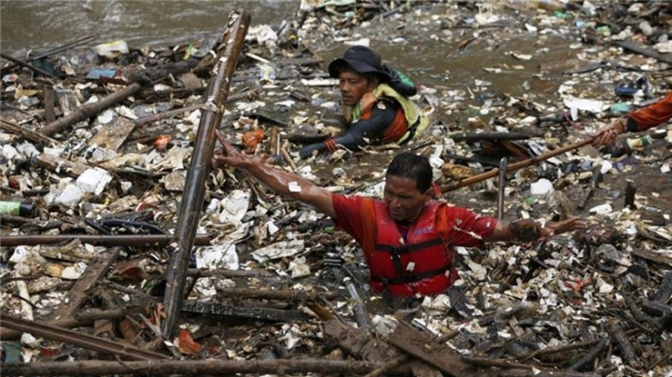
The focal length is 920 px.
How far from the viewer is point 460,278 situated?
6773 mm

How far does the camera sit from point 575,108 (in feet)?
32.6

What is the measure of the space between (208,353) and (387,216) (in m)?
1.55

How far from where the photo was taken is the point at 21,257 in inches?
261

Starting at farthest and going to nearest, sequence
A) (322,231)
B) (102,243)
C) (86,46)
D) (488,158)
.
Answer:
(86,46)
(488,158)
(322,231)
(102,243)

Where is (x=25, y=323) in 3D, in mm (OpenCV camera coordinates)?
(-1486, 646, 4406)

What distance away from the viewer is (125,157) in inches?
343

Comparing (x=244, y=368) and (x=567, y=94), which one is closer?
(x=244, y=368)

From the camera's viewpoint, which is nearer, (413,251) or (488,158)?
(413,251)

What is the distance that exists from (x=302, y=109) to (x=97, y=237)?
4777mm

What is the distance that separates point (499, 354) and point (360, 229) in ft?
4.14

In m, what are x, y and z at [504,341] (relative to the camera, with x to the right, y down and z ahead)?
(1.10, 1.00, 6.02)

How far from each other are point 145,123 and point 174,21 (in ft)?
11.0

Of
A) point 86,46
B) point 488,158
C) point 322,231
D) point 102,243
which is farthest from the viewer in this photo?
point 86,46

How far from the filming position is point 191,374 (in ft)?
14.8

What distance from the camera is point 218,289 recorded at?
6.26 metres

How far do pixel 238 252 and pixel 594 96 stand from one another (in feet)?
16.7

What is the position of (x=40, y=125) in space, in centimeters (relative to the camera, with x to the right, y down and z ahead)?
(-305, -65, 951)

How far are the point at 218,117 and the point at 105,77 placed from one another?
4.92 meters

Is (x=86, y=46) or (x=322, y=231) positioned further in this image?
(x=86, y=46)

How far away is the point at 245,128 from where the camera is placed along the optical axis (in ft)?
31.5

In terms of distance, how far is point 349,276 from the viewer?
267 inches

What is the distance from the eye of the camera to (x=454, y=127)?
9.68 metres
